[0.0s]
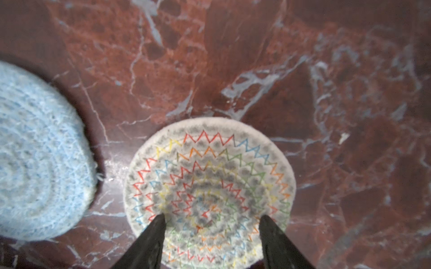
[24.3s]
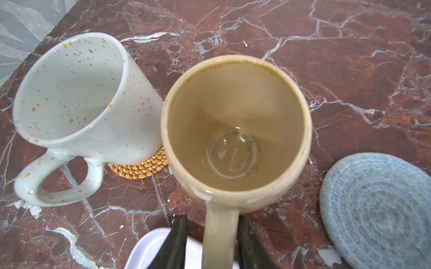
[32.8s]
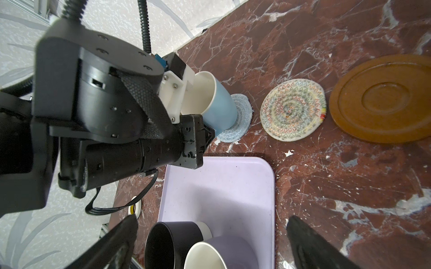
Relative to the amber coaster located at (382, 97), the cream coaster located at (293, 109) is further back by 68 mm.
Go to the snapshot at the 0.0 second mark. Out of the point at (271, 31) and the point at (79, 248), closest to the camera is the point at (271, 31).
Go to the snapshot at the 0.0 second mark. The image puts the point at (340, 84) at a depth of 79 mm.
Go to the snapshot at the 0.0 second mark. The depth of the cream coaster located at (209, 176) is 87 mm.
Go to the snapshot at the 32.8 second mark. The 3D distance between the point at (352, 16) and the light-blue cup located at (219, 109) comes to 253 mm.
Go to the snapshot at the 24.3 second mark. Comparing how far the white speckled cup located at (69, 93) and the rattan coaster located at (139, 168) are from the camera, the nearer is the white speckled cup.
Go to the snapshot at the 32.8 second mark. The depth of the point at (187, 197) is 378 mm.
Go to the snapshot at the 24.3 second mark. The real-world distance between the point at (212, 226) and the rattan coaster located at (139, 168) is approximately 136 mm.
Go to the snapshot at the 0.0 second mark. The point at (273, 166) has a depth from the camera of 84 mm.
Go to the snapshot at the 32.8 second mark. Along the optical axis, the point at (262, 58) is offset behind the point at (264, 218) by 84 mm.
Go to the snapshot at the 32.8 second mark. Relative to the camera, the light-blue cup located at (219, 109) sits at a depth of 258 mm.
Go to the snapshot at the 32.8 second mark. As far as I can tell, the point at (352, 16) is 242 mm from the camera.
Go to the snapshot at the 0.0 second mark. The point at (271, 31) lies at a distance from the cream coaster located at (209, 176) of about 77 mm.
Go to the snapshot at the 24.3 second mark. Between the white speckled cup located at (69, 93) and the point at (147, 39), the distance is 173 mm.
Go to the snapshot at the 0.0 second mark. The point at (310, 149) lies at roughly 88 mm from the camera.
